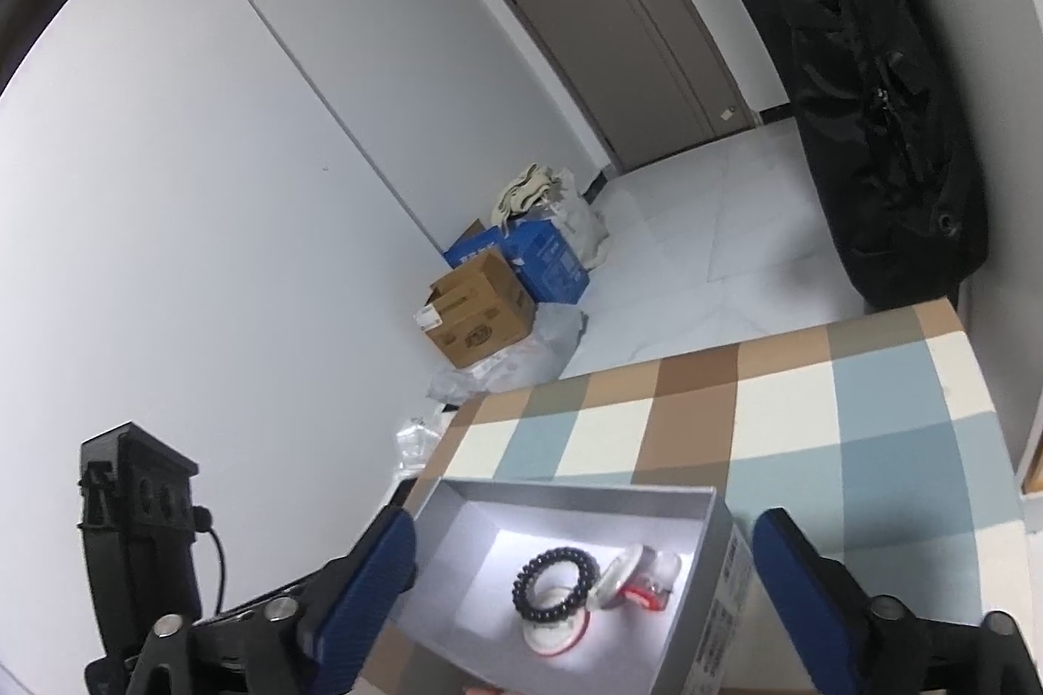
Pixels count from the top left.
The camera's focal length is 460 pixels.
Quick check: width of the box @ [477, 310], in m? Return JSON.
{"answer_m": 0.298}
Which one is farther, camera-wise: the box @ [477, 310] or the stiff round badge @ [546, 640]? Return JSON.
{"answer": "box"}
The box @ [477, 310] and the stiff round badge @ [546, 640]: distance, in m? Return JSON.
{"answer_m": 1.054}
